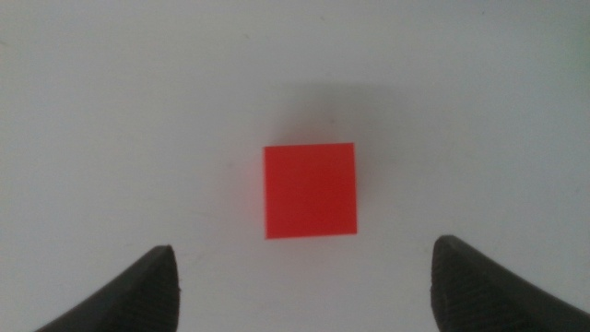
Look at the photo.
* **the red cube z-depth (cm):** 22.7
